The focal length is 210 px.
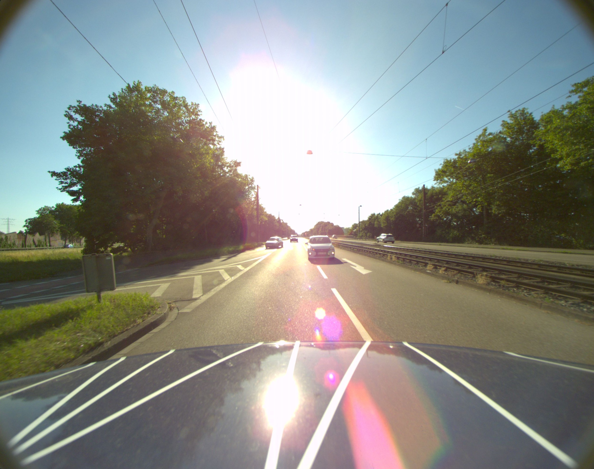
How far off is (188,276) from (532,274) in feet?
43.6

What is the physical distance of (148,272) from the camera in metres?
11.7

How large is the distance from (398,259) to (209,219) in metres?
29.2

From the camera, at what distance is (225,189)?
31863 millimetres

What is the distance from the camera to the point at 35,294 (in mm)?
7229

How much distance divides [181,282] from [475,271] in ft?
39.8

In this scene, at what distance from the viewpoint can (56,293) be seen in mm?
7359

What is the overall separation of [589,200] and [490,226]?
10034 mm

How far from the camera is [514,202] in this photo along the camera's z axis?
23.6m

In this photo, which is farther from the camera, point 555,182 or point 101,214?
point 555,182

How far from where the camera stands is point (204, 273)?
10001 millimetres

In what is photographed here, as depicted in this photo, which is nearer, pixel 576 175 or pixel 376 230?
pixel 576 175

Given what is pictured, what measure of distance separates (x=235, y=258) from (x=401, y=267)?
12331 mm

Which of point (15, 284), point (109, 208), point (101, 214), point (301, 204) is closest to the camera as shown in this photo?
point (15, 284)

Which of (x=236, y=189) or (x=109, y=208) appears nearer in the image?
(x=109, y=208)

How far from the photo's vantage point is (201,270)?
1120 cm

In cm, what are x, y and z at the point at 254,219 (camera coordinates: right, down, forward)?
(-1058, -406, 4992)

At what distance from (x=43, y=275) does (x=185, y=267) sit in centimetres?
662

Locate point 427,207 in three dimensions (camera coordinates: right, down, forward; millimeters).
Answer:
(25672, -5799, 41270)

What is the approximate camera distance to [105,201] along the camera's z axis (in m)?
18.7

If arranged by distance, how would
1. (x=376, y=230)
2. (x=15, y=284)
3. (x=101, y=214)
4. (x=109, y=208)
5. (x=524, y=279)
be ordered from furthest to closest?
(x=376, y=230) > (x=109, y=208) > (x=101, y=214) > (x=15, y=284) > (x=524, y=279)

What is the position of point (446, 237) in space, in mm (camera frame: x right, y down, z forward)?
(25541, 33, 35875)

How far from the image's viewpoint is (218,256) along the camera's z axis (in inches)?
734
